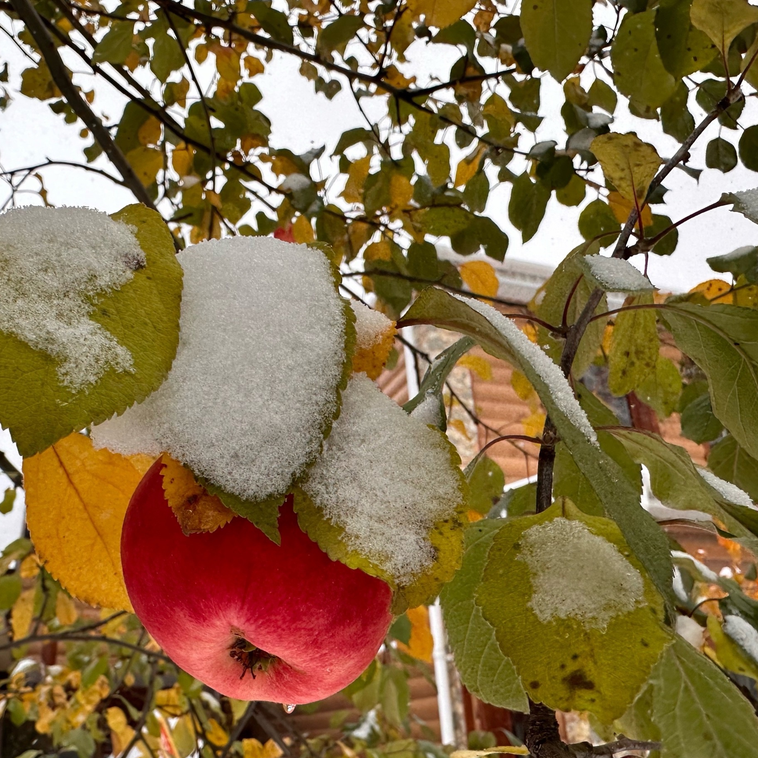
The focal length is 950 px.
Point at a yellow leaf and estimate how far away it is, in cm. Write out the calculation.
Location: (81, 516)
Endpoints: (72, 435), (91, 604)
Size in pixels = sqrt((91 - 72)**2 + (604 - 435)**2) = 170 px
Physical size ~ 5.0 cm
Distance from the camera = focal length * physical size / size in pixels = 950 * 5.0 / 170 = 27.9 cm
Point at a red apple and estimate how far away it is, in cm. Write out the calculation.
Location: (249, 602)
Endpoints: (121, 543), (370, 658)
Size in pixels = sqrt((370 - 121)**2 + (658 - 543)**2) = 274 px
Physical size ~ 7.3 cm
Distance from the camera = focal length * physical size / size in pixels = 950 * 7.3 / 274 = 25.3 cm
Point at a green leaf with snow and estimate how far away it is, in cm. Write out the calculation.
Location: (561, 416)
Endpoints: (433, 288), (670, 593)
Size in pixels = sqrt((670 - 433)**2 + (593 - 288)**2) = 386 px
Physical size ~ 8.5 cm
Distance from the camera = focal length * physical size / size in pixels = 950 * 8.5 / 386 = 20.9 cm
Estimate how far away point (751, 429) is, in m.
0.288
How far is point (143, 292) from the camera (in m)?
0.199
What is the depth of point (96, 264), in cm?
19.9
